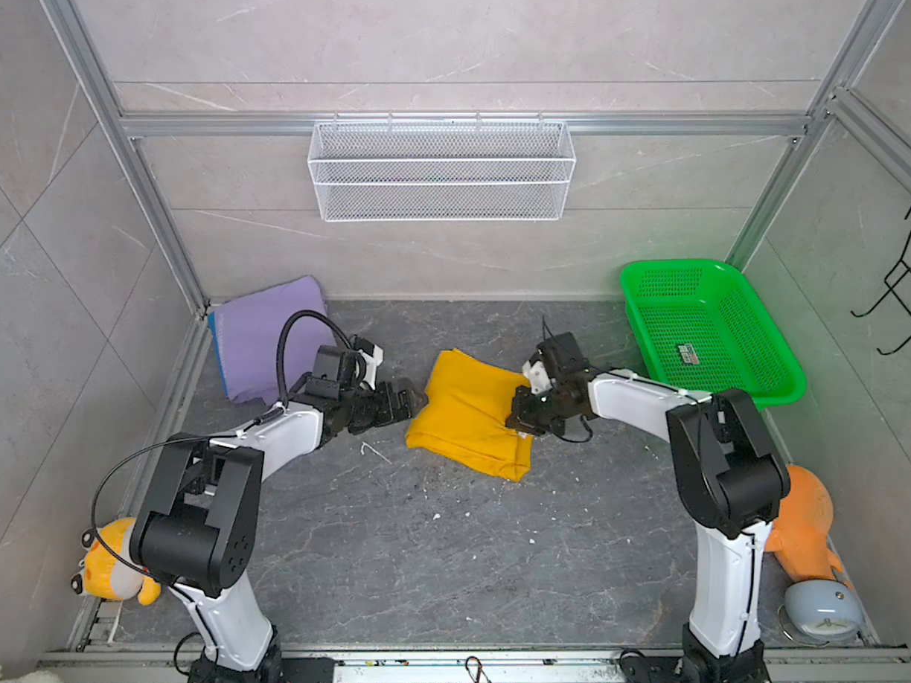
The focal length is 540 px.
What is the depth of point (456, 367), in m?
1.07
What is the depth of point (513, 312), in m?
1.22
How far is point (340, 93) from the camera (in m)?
0.91
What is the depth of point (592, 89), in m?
0.91
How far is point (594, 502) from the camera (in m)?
0.93
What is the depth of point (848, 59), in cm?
85.2
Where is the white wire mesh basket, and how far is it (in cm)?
(354, 177), 90.0 cm
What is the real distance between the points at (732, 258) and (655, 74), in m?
0.47
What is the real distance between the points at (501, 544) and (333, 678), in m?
0.31
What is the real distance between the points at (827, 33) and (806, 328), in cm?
48.4
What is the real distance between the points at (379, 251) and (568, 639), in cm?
80.0
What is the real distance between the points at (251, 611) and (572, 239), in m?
0.90
